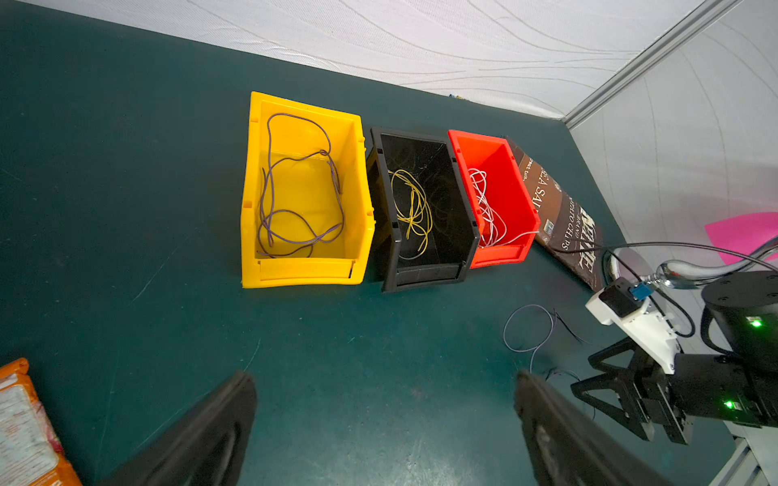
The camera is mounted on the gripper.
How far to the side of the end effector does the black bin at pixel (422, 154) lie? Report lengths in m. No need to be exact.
0.05 metres right, approximately.

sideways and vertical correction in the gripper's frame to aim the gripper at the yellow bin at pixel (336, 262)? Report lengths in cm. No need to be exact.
Shift 5 centimetres left and 6 centimetres down.

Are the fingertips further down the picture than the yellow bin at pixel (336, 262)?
Yes.

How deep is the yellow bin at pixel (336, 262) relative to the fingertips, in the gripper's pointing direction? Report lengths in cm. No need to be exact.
Roughly 18 centimetres.

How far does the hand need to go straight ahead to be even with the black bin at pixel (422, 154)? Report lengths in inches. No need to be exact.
Around 13 inches forward.

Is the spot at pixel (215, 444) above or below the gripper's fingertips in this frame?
The spot at pixel (215, 444) appears below the gripper's fingertips in the frame.

